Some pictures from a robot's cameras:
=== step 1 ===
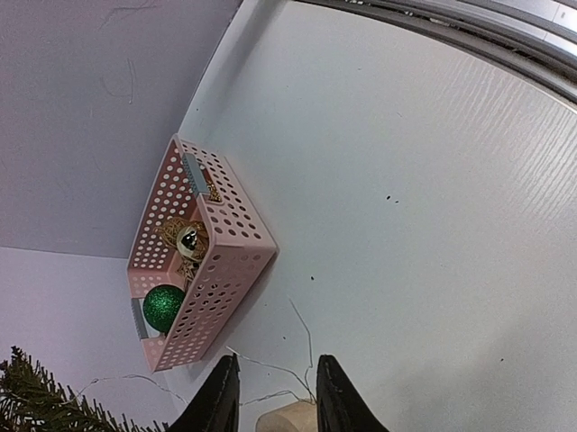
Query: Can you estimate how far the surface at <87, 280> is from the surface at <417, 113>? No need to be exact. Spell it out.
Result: thirty-one inches
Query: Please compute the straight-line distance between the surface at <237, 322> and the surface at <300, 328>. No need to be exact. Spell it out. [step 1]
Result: four inches
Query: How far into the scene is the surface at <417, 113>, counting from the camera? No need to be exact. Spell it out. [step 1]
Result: nine inches
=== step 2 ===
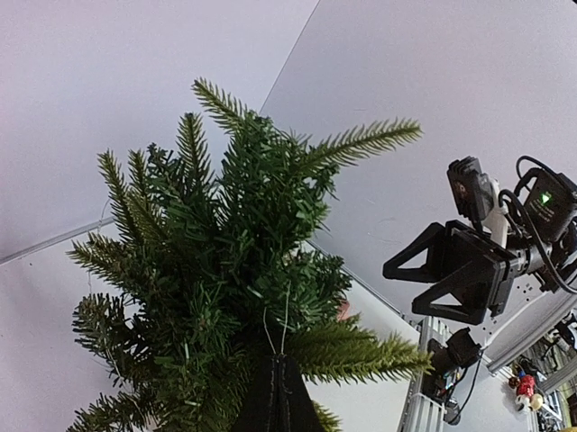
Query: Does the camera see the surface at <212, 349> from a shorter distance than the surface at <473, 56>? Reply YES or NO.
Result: YES
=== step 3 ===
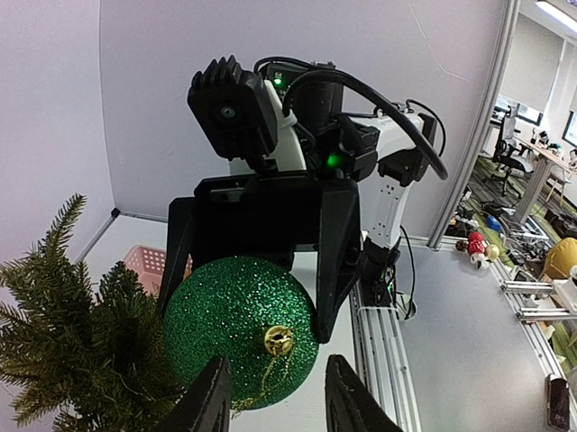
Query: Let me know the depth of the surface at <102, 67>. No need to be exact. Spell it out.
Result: twenty-six inches
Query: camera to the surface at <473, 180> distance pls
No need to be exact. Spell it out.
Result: one hundred forty-six inches
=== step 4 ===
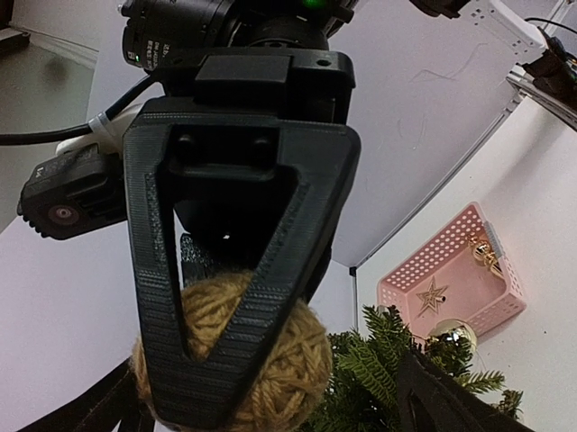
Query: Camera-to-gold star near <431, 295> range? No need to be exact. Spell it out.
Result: twenty-three inches
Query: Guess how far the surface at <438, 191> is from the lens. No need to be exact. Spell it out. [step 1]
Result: eight inches
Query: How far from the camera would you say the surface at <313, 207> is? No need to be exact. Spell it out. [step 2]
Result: six inches
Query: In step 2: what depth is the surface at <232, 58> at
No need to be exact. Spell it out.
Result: twenty-three inches
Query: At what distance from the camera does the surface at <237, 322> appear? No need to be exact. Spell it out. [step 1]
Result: fifteen inches
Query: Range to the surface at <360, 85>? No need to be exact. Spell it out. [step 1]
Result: eleven inches
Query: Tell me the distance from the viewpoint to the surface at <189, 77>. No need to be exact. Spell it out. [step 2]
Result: twenty-one inches
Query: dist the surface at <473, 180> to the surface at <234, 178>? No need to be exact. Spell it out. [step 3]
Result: one hundred seventy-six inches
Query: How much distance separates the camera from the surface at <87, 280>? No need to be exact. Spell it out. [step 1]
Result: twenty-six inches
